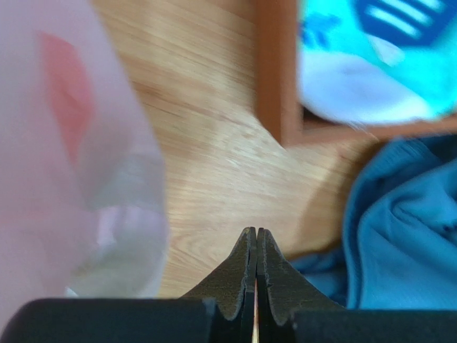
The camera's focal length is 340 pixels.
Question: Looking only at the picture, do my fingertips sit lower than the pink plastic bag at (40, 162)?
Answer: Yes.

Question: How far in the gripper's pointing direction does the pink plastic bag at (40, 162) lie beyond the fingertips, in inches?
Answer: Approx. 1.5 inches.

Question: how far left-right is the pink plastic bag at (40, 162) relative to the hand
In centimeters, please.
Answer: 10.8 centimeters to the left.

